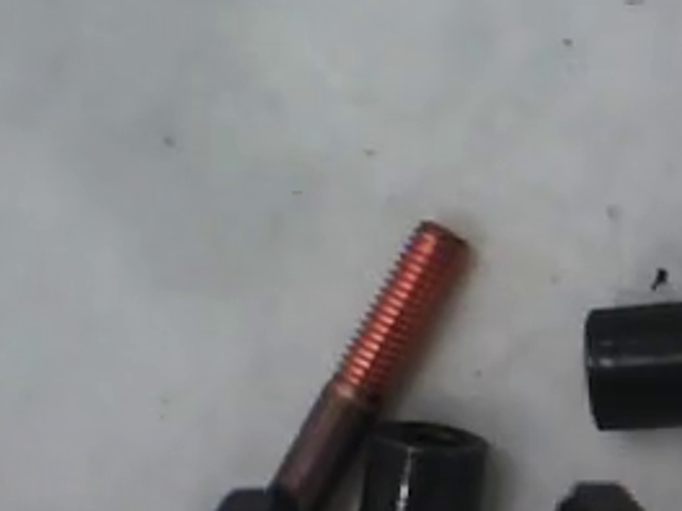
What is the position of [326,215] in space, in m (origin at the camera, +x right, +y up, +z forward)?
(-0.002, 0.006, 0.195)

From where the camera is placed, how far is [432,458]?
17.7 centimetres

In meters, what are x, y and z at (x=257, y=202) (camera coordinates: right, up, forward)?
(-0.013, 0.008, 0.198)

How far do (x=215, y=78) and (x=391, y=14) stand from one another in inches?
1.17

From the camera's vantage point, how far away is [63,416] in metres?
0.209

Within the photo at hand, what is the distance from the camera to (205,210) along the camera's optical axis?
0.659 ft

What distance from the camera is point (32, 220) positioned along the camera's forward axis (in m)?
0.209

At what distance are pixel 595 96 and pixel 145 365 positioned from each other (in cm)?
8.2

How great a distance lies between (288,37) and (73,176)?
0.042 metres

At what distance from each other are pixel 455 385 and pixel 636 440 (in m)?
0.028

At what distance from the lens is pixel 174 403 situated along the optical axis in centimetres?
20.4

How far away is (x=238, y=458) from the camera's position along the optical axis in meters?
0.201

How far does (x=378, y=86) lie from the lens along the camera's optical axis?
19.2cm

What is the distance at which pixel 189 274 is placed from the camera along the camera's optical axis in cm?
20.2

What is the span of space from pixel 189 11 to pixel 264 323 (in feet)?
0.165

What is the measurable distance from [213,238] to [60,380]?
35 millimetres

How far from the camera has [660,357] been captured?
170 mm

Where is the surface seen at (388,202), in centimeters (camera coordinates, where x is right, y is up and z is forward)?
(0.7, 0.8, 19.3)
